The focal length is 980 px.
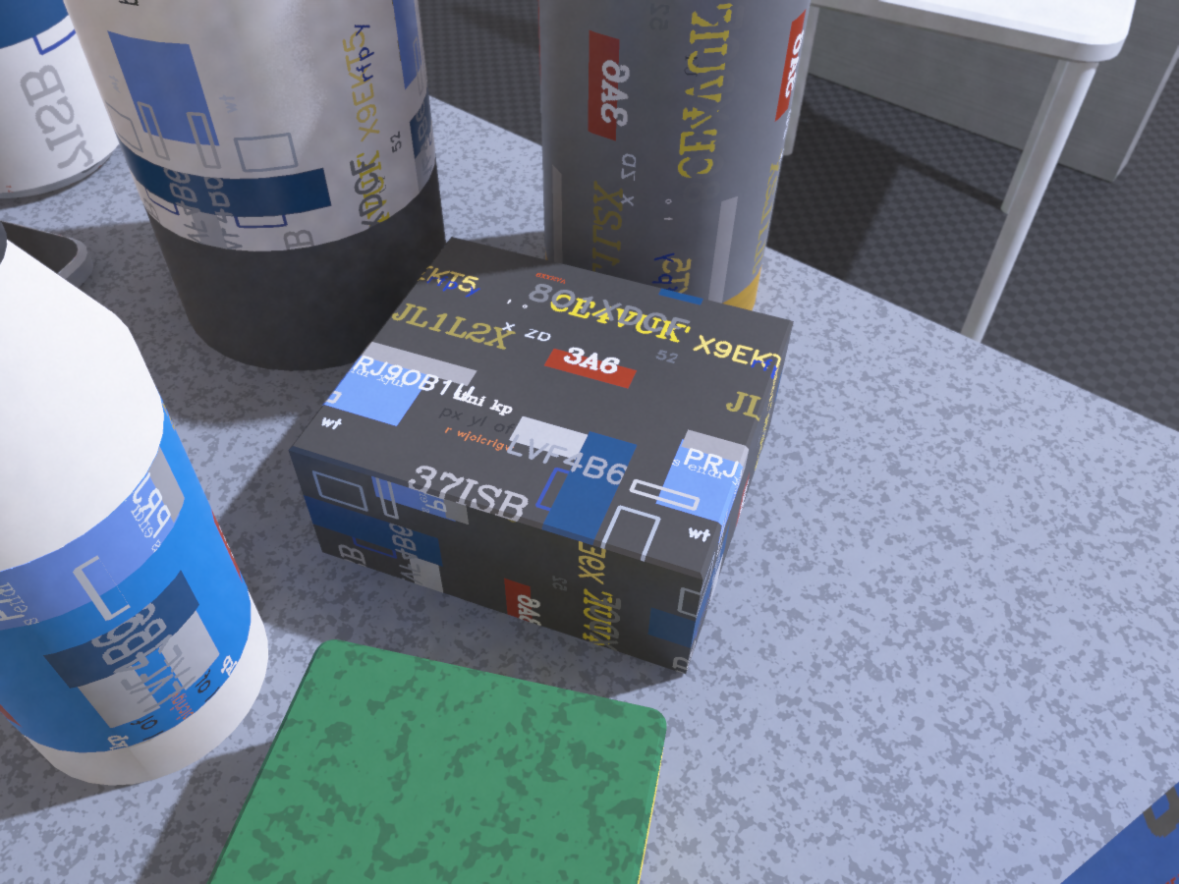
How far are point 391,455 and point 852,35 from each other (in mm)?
1794

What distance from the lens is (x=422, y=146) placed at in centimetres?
24.6

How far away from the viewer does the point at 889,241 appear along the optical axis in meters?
1.52

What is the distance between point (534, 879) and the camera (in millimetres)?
148

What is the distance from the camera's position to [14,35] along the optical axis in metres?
0.28

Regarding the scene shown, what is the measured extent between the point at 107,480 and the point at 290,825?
60mm

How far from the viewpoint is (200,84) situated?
0.661ft

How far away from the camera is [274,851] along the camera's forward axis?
0.492 feet

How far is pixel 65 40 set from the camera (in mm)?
292

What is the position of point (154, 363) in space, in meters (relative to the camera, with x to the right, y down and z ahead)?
(-0.117, -0.021, 0.265)

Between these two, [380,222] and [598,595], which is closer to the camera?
[598,595]

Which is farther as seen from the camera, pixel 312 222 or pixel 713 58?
pixel 312 222

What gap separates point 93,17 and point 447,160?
143 mm

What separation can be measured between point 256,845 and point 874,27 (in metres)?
1.84

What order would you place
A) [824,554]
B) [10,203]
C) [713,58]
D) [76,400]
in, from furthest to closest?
[10,203], [824,554], [713,58], [76,400]

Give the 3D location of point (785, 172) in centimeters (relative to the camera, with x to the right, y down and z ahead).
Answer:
(32.7, -45.0, 163.9)

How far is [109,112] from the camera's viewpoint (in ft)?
0.73

